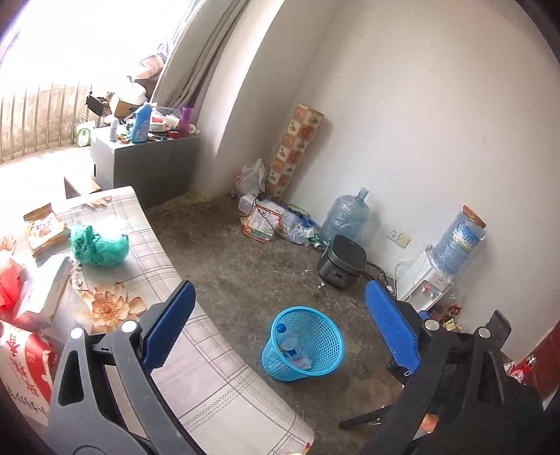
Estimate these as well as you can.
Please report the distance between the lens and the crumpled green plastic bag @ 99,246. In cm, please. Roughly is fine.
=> 22cm
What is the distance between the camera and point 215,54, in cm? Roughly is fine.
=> 101cm
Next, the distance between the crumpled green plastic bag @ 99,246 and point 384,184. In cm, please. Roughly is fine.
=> 153cm
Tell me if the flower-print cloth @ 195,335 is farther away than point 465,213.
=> no
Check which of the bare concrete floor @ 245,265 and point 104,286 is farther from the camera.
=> the bare concrete floor @ 245,265
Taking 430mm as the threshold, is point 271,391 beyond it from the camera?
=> no
